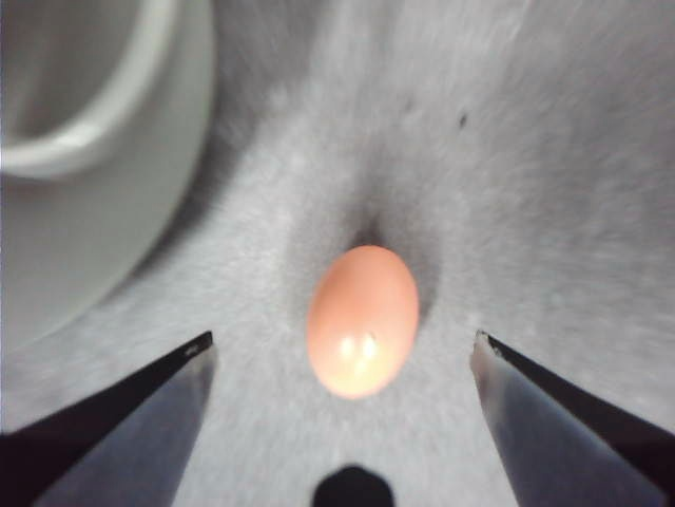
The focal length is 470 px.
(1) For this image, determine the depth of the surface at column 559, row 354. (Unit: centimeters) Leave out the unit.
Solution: 20.1
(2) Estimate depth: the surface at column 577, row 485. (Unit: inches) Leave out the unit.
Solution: 3.4
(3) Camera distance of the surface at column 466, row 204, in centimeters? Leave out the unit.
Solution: 20.7
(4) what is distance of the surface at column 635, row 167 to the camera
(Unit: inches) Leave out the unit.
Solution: 7.8
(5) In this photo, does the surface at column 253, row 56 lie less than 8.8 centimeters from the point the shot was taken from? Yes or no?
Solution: No
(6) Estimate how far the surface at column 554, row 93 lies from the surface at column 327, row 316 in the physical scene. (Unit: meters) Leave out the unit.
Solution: 0.134
